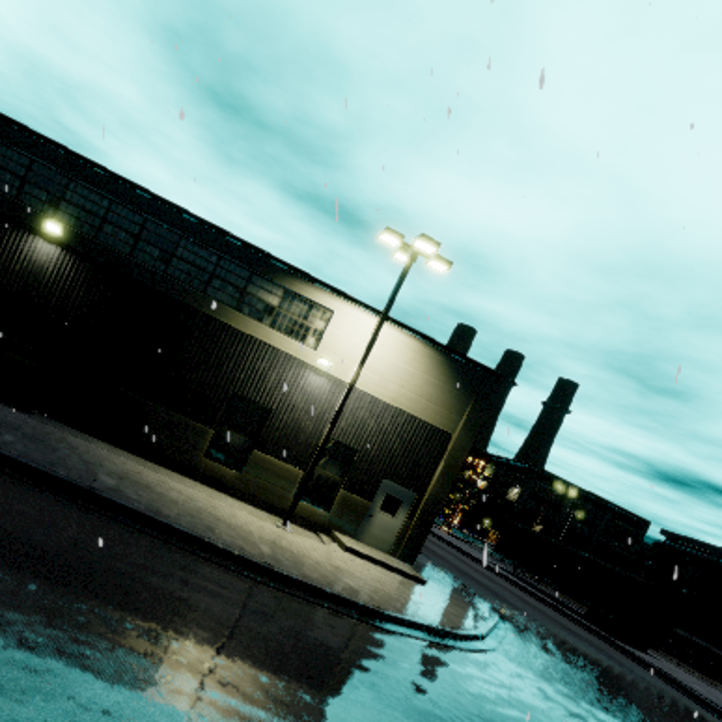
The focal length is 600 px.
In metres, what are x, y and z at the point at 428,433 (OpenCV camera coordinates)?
(2.29, 2.78, 22.18)

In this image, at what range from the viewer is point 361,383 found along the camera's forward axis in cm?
2150

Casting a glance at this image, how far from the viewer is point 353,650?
10.4m

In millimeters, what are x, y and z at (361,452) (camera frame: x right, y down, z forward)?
(-110, 3378, 21423)

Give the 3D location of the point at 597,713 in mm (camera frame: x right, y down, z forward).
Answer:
(5868, 8913, 14964)

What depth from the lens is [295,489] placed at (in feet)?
67.9

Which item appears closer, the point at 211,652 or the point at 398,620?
the point at 211,652

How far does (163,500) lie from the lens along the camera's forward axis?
13.3 metres

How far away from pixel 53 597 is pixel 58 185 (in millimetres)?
16218

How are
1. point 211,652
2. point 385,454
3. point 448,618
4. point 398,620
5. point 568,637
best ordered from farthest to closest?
1. point 568,637
2. point 385,454
3. point 448,618
4. point 398,620
5. point 211,652

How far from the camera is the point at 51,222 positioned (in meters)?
18.5

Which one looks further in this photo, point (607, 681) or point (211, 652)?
point (607, 681)

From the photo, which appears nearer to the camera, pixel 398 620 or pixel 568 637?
pixel 398 620

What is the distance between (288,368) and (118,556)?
12.2 metres

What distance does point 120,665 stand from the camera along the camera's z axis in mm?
5749

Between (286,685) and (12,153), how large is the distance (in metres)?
18.5

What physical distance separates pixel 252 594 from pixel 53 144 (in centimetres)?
1576

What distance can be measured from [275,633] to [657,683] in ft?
77.4

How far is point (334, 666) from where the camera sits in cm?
902

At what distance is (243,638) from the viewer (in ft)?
27.0

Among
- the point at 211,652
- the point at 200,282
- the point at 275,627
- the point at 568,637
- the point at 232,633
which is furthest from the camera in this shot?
the point at 568,637

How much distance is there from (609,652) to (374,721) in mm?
25624

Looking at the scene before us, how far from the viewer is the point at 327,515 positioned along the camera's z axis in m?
21.0
